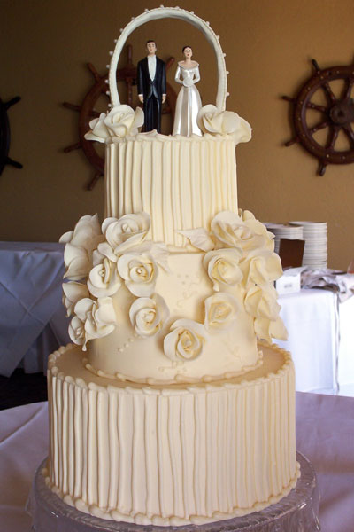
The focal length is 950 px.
Input: Depth to the wedding cake at pixel (171, 330), please.
Output: Approximately 1077 mm.
Input: What's the real length of the wedding cake at pixel (171, 330), longest dimension?
Output: Approximately 588 mm.
Input: From end to end, how long is the bottom tier of cake at pixel (172, 443)?
Output: Approximately 276 mm.
